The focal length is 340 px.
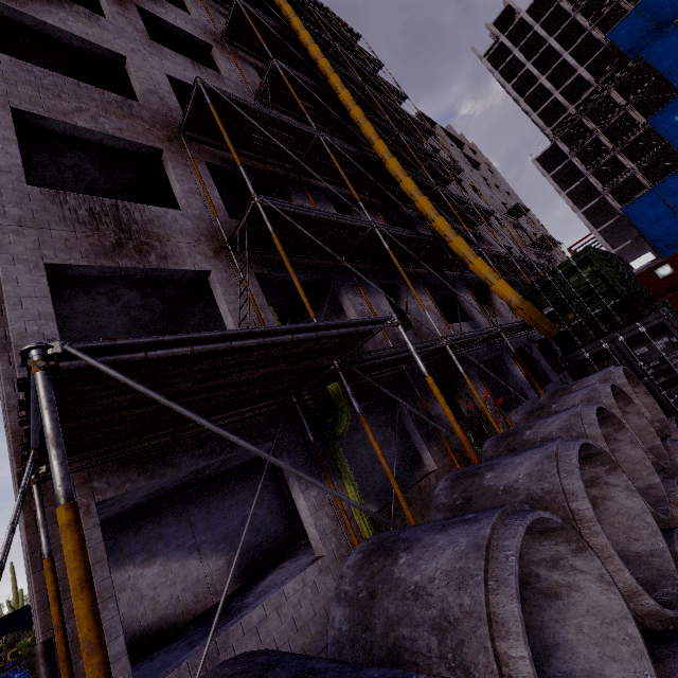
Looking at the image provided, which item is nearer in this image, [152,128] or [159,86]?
[152,128]

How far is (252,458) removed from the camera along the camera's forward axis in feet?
41.4

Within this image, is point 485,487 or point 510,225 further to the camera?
point 510,225

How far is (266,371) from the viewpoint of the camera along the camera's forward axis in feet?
15.3

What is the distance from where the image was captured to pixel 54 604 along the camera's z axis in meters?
3.64

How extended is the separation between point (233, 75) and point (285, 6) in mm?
4827

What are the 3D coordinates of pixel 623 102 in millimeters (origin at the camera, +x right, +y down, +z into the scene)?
(40721, -33896, 48531)

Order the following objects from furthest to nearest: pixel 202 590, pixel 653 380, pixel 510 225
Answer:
pixel 510 225 > pixel 202 590 > pixel 653 380

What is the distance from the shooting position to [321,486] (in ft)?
9.24

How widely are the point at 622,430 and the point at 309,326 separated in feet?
12.1

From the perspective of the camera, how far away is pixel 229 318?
24.2ft

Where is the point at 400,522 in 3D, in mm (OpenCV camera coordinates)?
(1313, 3895, 7184)

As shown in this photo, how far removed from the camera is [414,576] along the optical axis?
5.96 feet

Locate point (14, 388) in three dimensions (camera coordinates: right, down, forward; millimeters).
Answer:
(-4505, 683, 4703)

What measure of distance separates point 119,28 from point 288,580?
1582 cm

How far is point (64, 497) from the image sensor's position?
189 cm

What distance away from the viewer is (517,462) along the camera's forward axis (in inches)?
107

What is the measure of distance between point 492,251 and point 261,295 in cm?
1303

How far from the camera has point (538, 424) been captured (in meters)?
3.79

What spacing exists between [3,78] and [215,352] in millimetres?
8789

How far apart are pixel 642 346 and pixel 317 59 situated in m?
15.6

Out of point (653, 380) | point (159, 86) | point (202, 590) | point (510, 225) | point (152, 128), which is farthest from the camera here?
point (510, 225)

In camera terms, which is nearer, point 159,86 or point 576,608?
point 576,608
